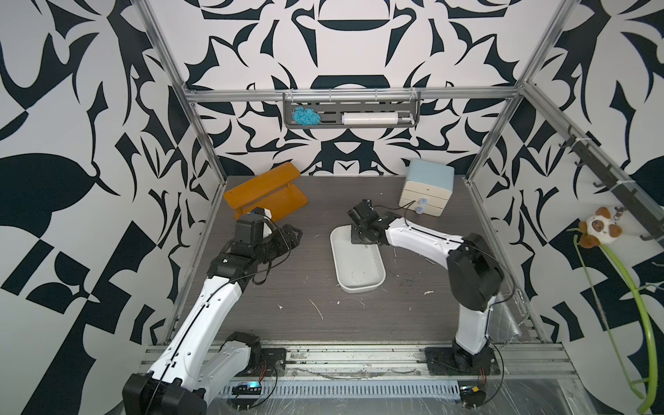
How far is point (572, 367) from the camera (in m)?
0.745
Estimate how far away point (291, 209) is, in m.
1.087
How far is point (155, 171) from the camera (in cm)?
81.7
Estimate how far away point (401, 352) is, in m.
0.778
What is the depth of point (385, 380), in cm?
72.4
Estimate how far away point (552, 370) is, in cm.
74.3
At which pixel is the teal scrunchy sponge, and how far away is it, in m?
(302, 116), 0.923 m
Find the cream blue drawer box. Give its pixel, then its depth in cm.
(428, 184), 98.9 cm
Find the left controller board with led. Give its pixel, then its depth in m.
(247, 388), 0.732 m
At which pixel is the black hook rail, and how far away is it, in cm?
(606, 176), 60.0 cm
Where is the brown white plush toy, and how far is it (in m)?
(598, 229), 0.610 m
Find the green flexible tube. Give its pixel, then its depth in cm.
(654, 386), 49.7 cm
